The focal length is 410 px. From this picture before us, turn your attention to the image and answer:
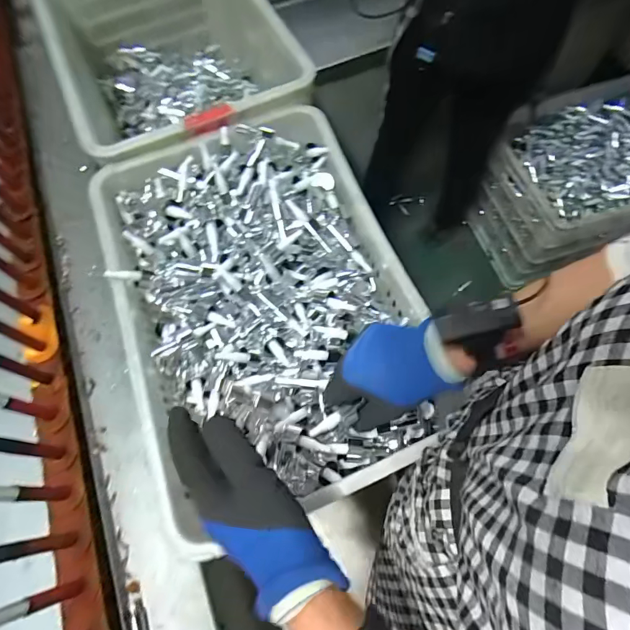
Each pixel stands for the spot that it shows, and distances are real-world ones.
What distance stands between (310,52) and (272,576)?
5.257 ft

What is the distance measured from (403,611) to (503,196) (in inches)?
54.97

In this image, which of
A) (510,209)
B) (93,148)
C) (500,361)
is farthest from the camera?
(510,209)

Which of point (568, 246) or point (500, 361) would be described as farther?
point (568, 246)

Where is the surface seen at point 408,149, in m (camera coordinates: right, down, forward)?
(0.329, -0.584, 1.450)

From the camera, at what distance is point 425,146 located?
1464mm

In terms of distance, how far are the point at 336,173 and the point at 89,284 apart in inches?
16.87

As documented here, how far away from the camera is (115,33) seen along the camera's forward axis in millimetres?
931

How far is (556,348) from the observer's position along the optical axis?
0.244 m

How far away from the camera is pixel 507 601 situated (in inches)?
7.06

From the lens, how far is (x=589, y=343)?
20.9 cm

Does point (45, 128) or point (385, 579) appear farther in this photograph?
point (45, 128)

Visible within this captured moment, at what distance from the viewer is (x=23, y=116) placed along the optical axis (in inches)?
30.30

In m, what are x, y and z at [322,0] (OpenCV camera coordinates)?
(0.024, -0.958, 1.255)

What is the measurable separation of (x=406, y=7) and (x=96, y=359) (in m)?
0.948

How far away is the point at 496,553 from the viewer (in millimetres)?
198

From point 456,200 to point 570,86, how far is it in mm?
533

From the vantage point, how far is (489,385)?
14.80 inches

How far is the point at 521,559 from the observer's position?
17.9cm

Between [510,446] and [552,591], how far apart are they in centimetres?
8.5

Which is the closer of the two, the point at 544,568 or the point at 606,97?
the point at 544,568

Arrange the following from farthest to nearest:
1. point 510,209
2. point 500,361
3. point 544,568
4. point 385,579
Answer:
point 510,209 > point 385,579 > point 500,361 > point 544,568

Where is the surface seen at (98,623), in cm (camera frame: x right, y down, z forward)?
(-24.3, 34.6, 46.1)
